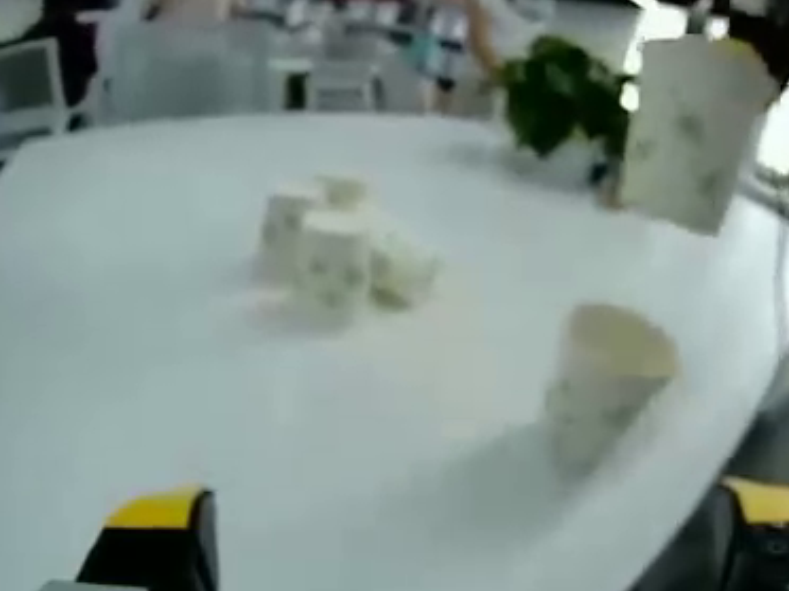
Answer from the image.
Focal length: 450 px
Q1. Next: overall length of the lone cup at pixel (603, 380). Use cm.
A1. 9.1 cm

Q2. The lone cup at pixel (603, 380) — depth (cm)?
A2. 22.1 cm

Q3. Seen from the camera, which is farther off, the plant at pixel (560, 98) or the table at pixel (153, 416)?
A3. The plant

